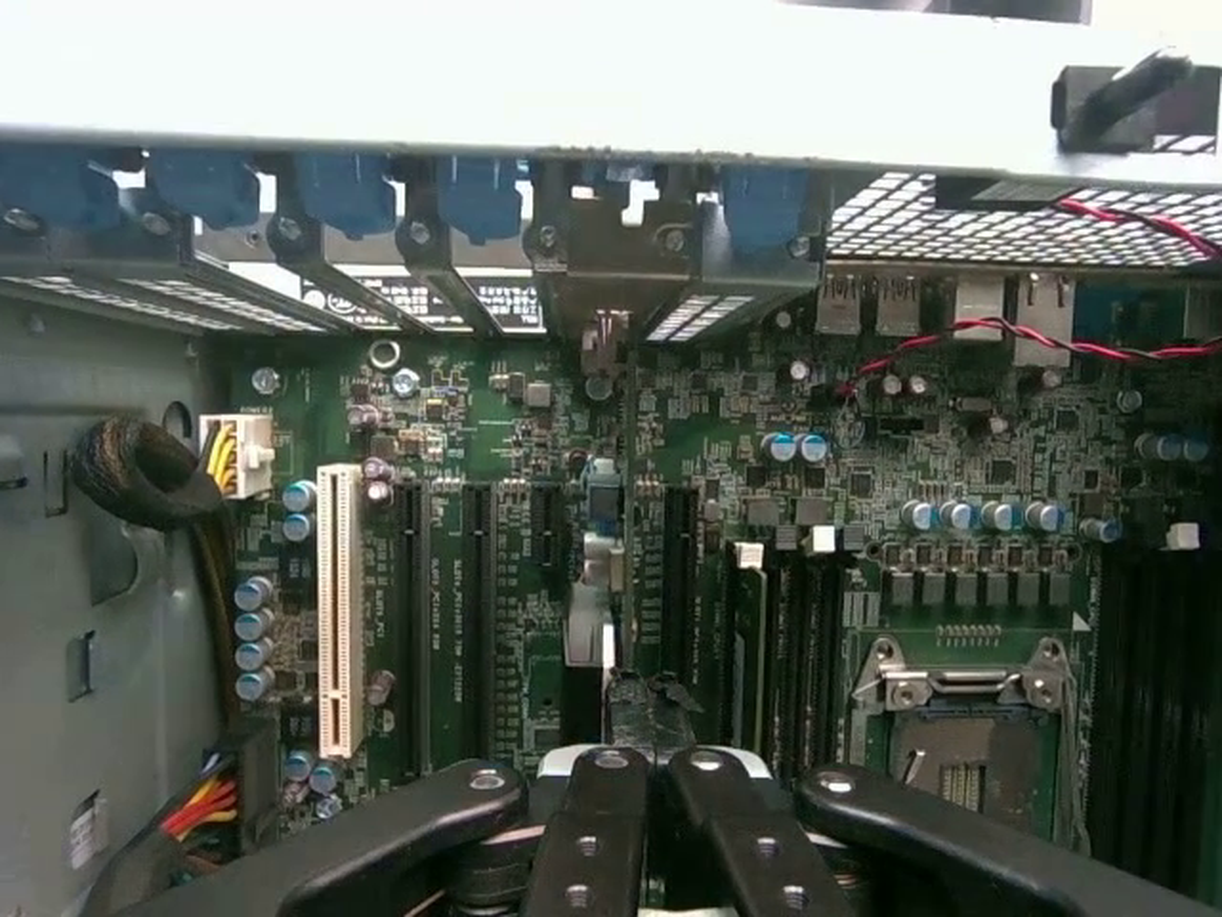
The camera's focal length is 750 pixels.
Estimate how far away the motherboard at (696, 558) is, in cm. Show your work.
Real span ≈ 27.3 cm
Endpoints: (239, 548), (1100, 567)
Span in the image = √((1100 - 239)² + (567 - 548)²) = 861 px
Depth = focal length · real span / span in the image = 750 · 27.3 / 861 = 23.8 cm
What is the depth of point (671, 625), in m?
0.234
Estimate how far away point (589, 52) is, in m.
0.078
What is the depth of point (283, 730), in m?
0.229
